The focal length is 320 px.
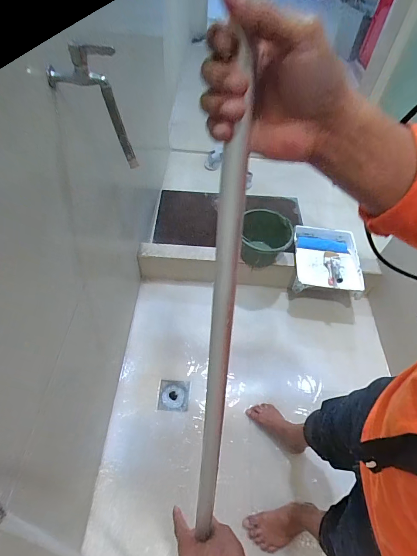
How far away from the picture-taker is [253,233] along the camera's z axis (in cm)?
152.8

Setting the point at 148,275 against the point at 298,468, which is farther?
the point at 148,275

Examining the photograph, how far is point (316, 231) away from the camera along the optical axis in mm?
1666

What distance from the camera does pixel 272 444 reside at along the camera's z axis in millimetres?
1195

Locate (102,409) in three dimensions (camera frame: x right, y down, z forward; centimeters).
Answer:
(-43.8, 54.2, 132.0)

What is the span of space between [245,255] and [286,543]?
3.493 ft

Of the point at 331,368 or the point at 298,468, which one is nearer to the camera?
the point at 298,468

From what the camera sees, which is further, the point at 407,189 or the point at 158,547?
the point at 158,547

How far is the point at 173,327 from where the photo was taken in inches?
56.72

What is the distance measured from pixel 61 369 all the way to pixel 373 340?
1.366 m

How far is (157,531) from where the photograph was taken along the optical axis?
1026mm

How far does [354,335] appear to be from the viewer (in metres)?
1.516

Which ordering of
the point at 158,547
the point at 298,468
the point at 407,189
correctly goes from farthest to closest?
1. the point at 298,468
2. the point at 158,547
3. the point at 407,189

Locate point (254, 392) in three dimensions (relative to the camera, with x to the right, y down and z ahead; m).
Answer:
(0.190, 0.476, 1.336)

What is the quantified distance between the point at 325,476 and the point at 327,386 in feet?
1.143

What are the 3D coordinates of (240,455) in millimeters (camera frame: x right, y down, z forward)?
(118, 663, 1199)

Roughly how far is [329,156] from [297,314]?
1366 mm

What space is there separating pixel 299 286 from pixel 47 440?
3.804ft

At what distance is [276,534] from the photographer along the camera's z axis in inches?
40.26

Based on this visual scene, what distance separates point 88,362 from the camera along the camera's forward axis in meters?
1.343

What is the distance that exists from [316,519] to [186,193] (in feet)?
5.598

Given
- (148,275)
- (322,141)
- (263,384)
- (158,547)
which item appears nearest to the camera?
(322,141)

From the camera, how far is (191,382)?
1.308 metres
